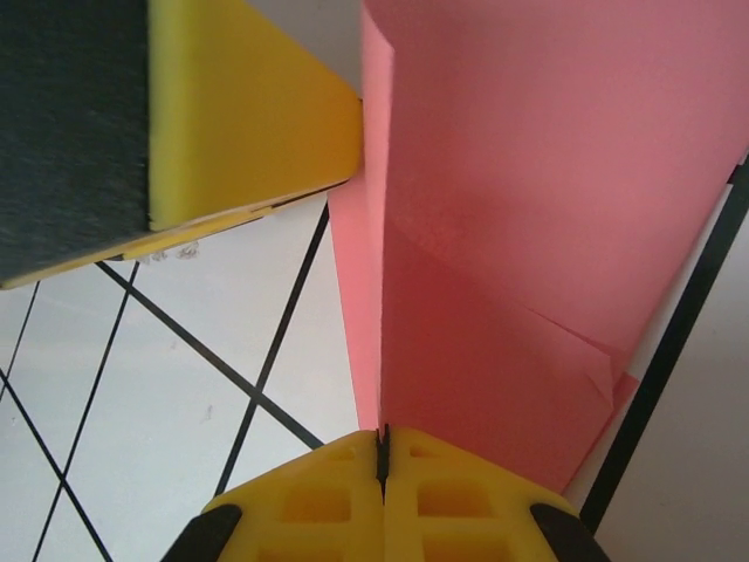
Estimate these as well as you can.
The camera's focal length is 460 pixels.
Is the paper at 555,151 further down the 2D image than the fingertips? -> No
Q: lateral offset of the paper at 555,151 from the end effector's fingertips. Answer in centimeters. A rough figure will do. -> Right: 4 centimeters
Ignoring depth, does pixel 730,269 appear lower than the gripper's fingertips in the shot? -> No
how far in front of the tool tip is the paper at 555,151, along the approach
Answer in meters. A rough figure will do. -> Roughly 0.04 meters
